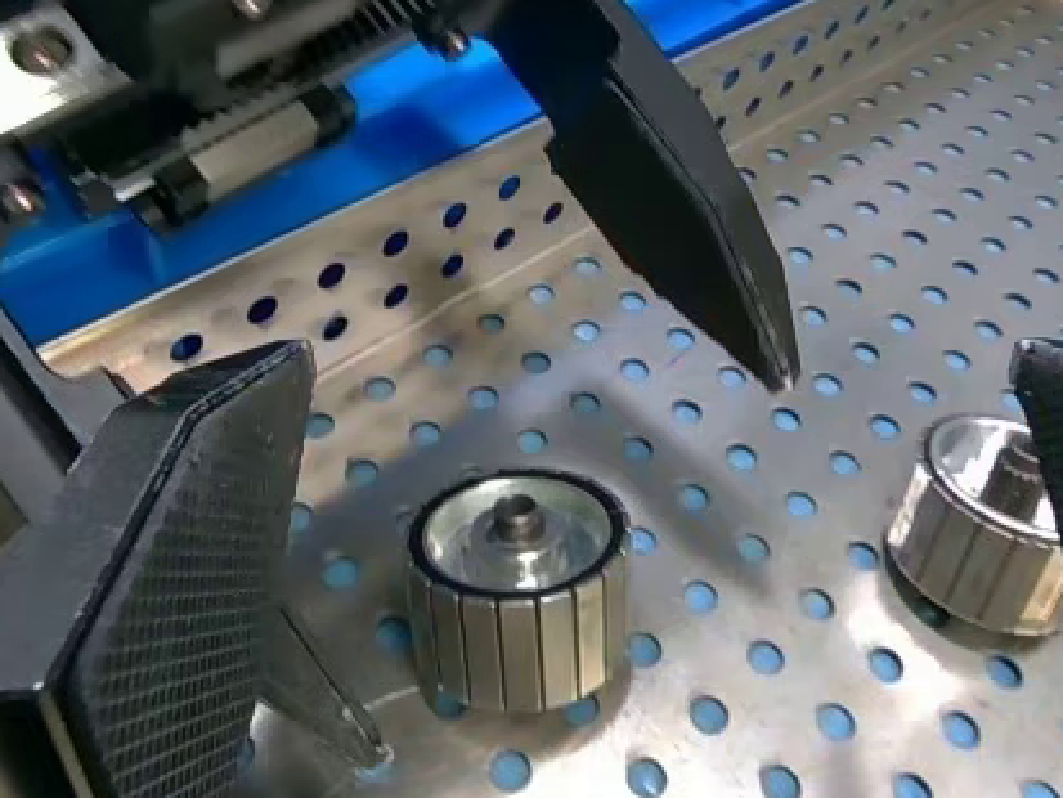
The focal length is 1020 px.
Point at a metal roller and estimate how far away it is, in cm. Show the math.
Position in the image: (518, 557)
Endpoints: (519, 472), (519, 711)
Span in pixels = 711 - 472 = 239 px
True span ≈ 3.7 cm
Depth = focal length · true span / span in pixels = 1020 · 3.7 / 239 = 15.8 cm
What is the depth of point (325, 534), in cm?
18.5
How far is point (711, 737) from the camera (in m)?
0.17
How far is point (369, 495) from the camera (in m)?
0.19
